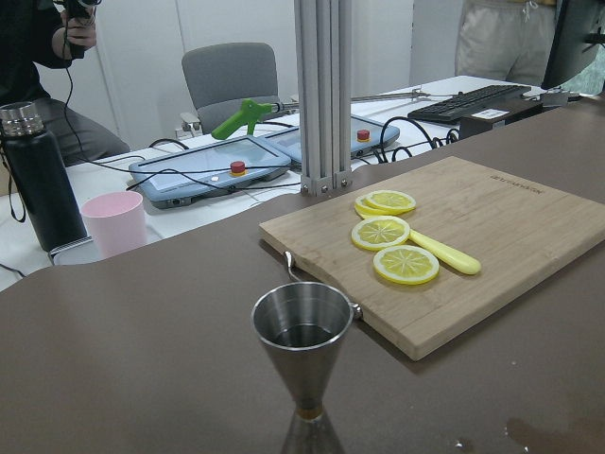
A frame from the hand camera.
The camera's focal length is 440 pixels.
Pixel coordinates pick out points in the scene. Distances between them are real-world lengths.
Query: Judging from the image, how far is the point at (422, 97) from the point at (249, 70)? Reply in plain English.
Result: It's about 92.1 centimetres.
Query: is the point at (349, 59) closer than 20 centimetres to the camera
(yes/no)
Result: no
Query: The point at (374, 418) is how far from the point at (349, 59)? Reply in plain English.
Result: Straight line: 40.6 centimetres.
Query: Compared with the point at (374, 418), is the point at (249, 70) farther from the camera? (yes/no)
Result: yes
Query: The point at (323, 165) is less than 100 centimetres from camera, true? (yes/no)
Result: yes
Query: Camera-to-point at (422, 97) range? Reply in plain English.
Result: 142.3 centimetres or so.
